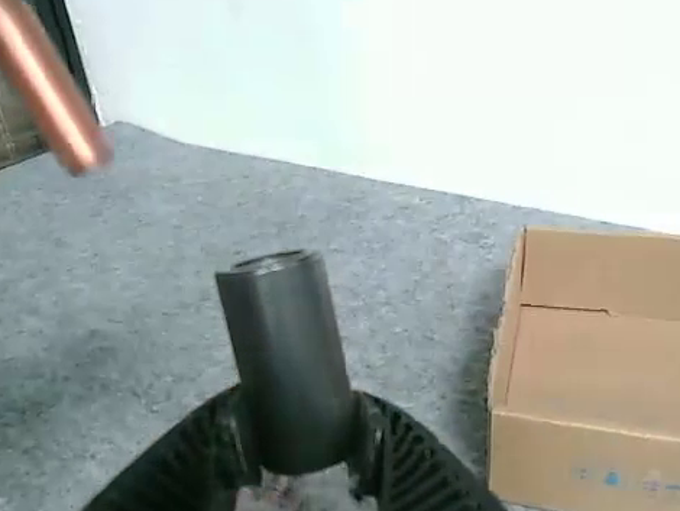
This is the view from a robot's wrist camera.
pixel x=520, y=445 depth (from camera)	9.6 in.
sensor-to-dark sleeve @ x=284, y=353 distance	4.4 in.
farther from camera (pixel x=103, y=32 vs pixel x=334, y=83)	Pixel x=103, y=32.
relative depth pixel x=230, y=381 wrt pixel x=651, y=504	4.2 in.
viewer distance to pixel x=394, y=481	3.9 in.
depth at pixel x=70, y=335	15.7 in.
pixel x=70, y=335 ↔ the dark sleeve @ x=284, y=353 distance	12.9 in.
